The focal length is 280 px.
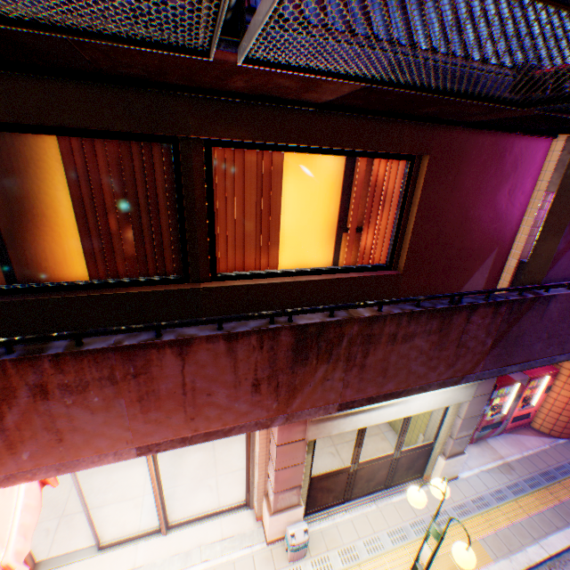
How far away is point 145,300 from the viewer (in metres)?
3.35

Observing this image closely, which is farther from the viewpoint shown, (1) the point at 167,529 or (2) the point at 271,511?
(1) the point at 167,529

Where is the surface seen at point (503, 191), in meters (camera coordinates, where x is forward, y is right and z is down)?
(4.35, 3.34, -1.42)

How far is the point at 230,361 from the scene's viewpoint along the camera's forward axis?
244 centimetres

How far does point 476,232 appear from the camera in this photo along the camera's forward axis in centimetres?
452

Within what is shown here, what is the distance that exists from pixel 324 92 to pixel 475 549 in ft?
26.9

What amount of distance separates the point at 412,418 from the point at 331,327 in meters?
6.12

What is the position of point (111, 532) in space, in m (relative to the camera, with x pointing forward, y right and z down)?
(5.48, -3.33, 4.75)

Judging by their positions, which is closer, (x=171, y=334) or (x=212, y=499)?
(x=171, y=334)

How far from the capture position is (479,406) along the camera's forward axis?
590cm

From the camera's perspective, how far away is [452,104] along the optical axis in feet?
8.73

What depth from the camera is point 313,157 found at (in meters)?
3.91

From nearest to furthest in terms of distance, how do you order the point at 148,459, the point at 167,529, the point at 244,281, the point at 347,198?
1. the point at 244,281
2. the point at 347,198
3. the point at 148,459
4. the point at 167,529

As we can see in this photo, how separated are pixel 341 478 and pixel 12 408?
5.70m

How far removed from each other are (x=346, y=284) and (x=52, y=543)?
7137mm

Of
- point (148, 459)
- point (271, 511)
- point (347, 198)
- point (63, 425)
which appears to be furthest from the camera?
point (271, 511)

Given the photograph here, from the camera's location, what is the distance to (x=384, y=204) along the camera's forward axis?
4.22 m

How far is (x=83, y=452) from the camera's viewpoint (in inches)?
92.7

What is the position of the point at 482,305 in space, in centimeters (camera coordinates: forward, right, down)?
(316, 219, 22)

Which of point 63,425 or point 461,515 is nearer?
point 63,425

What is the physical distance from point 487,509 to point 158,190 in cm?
889

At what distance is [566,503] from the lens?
6.43 metres

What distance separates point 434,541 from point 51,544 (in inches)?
286
